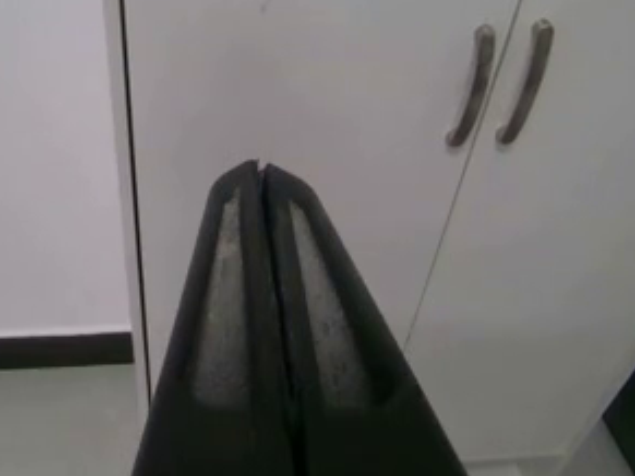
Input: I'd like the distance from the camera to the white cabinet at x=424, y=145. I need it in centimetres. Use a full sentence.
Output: Looking through the camera, the white cabinet at x=424, y=145 is about 58.9 centimetres away.
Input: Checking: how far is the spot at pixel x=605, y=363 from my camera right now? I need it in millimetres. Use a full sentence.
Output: The depth of the spot at pixel x=605, y=363 is 876 millimetres.
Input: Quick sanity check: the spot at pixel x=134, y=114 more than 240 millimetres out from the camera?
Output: Yes
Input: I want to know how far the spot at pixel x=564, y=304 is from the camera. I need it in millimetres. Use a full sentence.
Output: The camera sees the spot at pixel x=564, y=304 at a depth of 780 millimetres.
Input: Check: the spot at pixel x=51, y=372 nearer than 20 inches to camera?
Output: No
